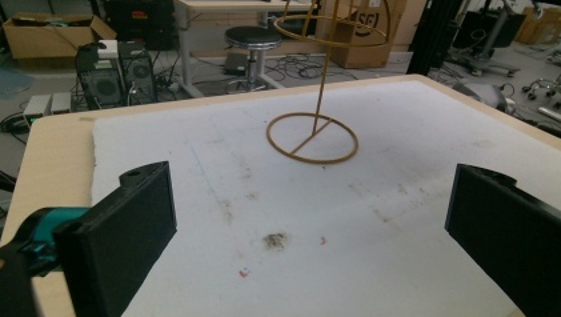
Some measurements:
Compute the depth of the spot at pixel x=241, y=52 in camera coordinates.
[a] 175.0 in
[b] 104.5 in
b
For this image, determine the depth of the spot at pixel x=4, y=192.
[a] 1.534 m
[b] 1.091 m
b
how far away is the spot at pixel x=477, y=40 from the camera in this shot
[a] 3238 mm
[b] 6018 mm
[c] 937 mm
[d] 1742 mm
a
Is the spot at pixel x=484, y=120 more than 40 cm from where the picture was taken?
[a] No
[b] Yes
b
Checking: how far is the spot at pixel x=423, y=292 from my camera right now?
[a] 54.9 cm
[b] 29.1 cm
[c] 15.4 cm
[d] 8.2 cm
b
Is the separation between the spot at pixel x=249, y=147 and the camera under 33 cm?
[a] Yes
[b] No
b
